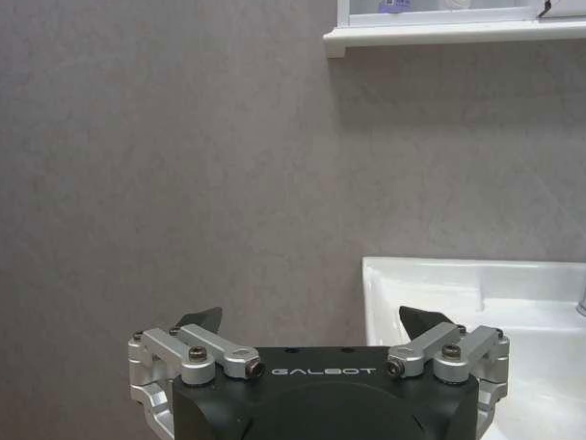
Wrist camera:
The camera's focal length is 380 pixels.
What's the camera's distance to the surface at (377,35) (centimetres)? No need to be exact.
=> 53 centimetres
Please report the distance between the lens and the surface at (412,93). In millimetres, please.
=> 663 millimetres
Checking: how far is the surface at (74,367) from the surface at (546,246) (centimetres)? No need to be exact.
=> 106 centimetres
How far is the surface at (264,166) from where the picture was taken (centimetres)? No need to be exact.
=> 73 centimetres
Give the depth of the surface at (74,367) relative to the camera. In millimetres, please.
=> 905 millimetres
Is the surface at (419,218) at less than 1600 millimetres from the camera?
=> Yes
